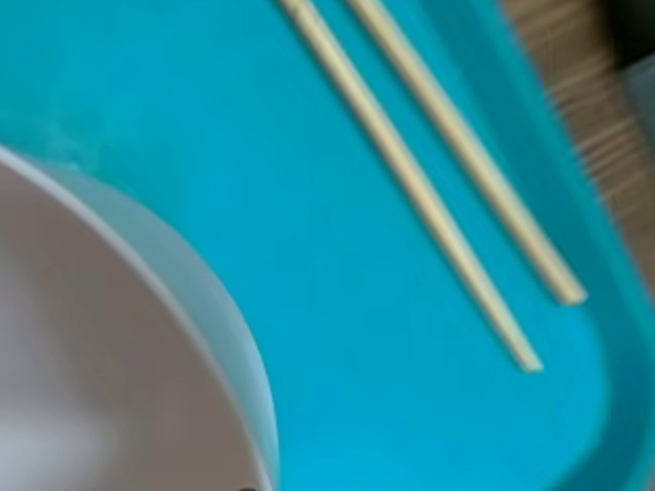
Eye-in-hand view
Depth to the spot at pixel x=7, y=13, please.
Approximately 6.8 inches.
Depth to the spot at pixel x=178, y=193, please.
Approximately 7.4 inches.
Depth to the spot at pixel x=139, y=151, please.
Approximately 7.3 inches.
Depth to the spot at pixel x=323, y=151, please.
Approximately 8.1 inches.
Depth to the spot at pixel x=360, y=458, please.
Approximately 8.1 inches.
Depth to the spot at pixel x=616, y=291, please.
Approximately 9.2 inches.
